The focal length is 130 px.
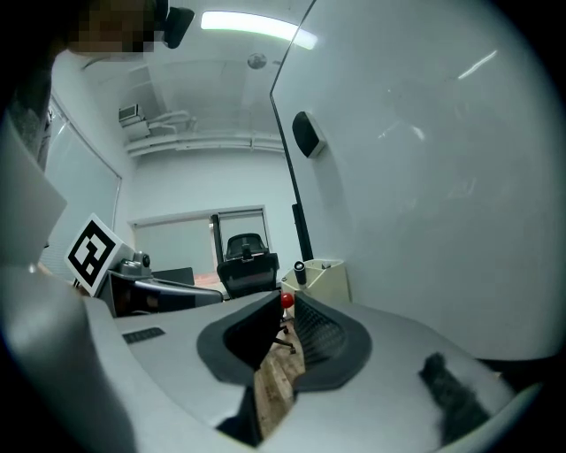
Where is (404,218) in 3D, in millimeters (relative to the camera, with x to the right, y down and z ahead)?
(149, -10, 134)

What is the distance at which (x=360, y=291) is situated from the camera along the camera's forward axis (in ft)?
0.68

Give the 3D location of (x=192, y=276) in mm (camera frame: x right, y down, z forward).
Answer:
(-1204, 643, 1473)

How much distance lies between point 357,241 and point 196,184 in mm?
2360

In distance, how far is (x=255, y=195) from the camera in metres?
2.17

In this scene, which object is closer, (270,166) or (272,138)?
(272,138)

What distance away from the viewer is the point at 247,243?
109.3 centimetres

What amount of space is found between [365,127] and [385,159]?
0.06 meters

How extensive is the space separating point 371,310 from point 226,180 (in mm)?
2370

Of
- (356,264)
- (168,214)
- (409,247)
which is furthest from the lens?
(168,214)

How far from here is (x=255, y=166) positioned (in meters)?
2.25

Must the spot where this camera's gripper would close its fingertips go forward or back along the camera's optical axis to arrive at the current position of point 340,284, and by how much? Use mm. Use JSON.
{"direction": "forward", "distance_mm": 116}

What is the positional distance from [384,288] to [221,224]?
7.161 feet

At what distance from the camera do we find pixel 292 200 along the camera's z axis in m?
2.38

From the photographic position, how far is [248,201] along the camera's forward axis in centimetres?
212.0

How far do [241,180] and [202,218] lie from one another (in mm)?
878

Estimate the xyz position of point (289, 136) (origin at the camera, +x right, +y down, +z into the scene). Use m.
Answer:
(0.014, -0.280, 0.368)

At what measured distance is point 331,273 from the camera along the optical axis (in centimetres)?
21.9

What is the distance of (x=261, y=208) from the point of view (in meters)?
2.21

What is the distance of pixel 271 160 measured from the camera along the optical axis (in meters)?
2.38

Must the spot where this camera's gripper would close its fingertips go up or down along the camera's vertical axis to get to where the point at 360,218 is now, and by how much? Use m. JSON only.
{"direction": "up", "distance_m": 0.067}

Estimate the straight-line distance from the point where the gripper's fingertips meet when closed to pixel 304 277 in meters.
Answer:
0.09

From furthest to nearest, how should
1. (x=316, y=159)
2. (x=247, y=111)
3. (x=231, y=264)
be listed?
(x=247, y=111)
(x=231, y=264)
(x=316, y=159)

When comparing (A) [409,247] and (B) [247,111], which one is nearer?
(A) [409,247]

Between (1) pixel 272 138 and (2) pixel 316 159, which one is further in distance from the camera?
(1) pixel 272 138

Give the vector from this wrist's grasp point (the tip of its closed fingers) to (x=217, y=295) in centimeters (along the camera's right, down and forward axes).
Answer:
(-7.7, 3.1, 3.8)

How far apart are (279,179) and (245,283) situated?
6.232 ft
